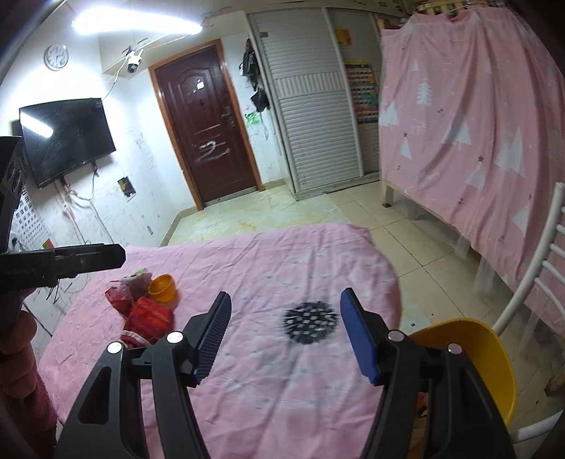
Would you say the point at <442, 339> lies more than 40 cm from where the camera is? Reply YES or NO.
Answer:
NO.
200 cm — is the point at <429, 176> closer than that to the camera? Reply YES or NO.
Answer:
YES.
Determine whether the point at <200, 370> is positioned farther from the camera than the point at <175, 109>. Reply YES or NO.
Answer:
NO.
